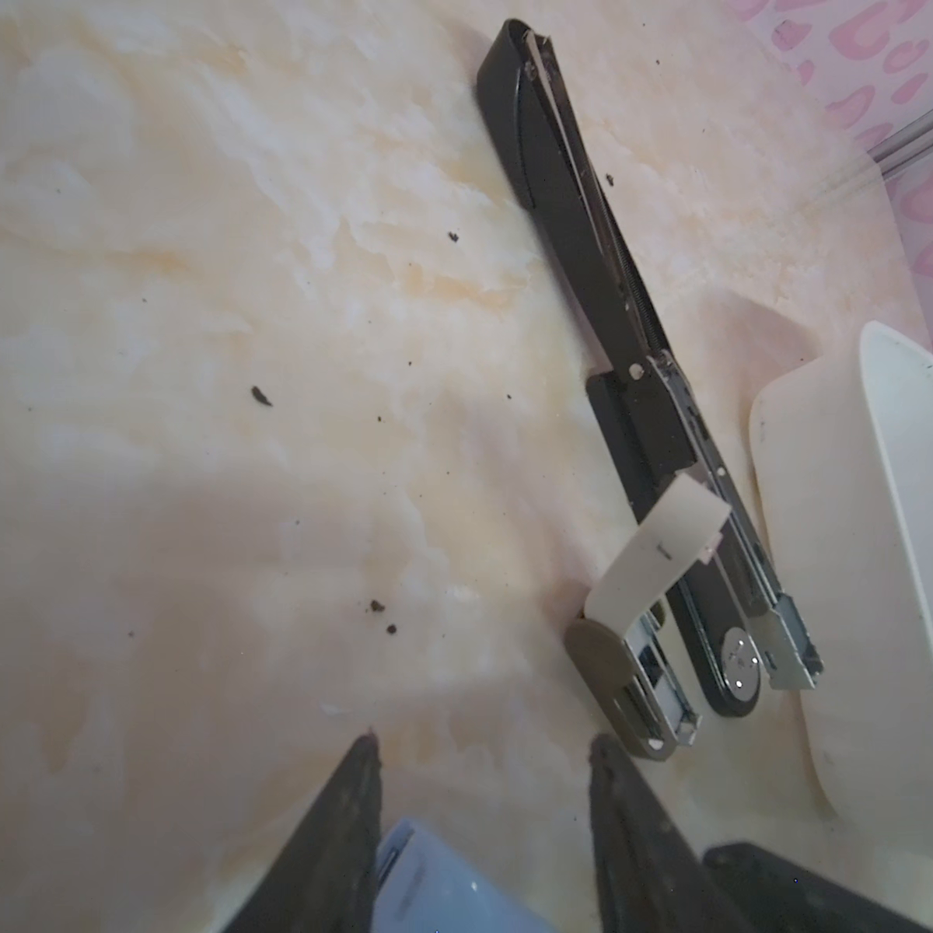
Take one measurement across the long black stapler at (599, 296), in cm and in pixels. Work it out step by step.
Physical span ≈ 26.8 cm
Opposite edges: (492, 46), (758, 667)
Span in pixels = √((758 - 492)² + (667 - 46)²) = 676 px
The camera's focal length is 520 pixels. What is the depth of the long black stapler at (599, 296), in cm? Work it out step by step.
Depth = focal length × physical span / span in pixels = 520 × 26.8 / 676 = 20.6 cm
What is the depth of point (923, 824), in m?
0.21
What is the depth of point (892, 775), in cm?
22.1
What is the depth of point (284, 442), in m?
0.14
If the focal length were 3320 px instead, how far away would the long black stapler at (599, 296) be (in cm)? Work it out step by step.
Depth = focal length × physical span / span in pixels = 3320 × 26.8 / 676 = 131.6 cm
